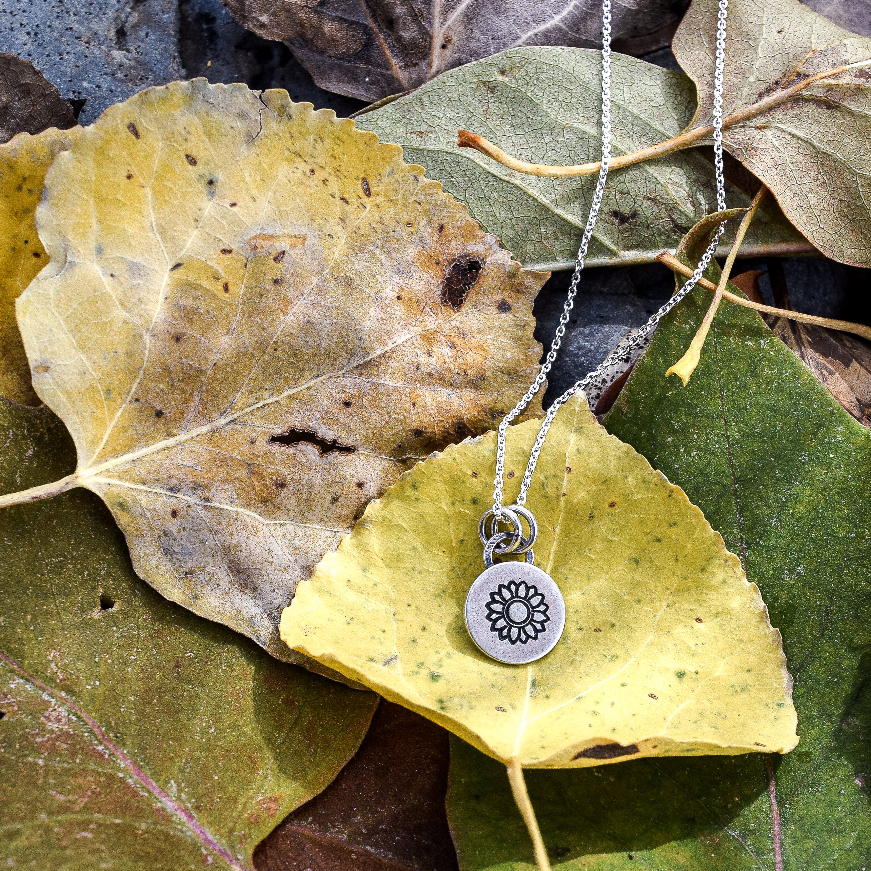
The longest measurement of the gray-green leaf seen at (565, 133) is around 61 mm.
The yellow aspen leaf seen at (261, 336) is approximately 68 mm in width.
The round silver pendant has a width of 12 mm.
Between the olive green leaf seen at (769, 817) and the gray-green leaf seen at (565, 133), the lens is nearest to the olive green leaf.
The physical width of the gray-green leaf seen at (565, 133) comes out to 30 mm.
